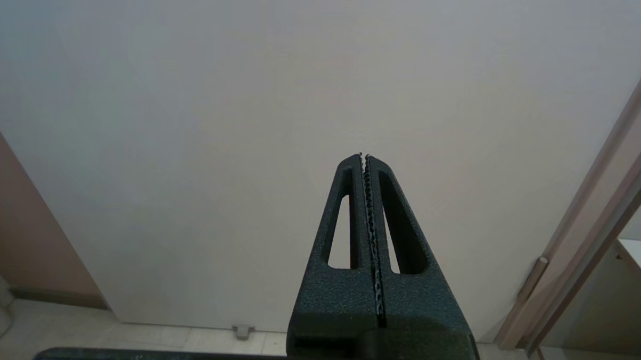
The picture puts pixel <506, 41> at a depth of 13 inches.
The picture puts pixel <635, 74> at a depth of 13 inches.
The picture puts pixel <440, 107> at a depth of 15 inches.
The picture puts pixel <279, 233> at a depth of 22 inches.
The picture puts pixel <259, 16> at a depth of 13 inches.
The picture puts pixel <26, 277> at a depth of 33 inches.
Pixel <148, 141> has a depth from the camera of 18 inches.
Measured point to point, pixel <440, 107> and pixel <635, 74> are 7 inches apart.
